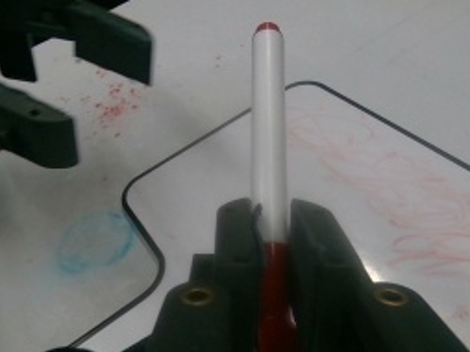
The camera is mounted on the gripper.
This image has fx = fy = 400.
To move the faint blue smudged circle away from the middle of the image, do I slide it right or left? left
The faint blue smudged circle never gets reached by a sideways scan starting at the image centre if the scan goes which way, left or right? right
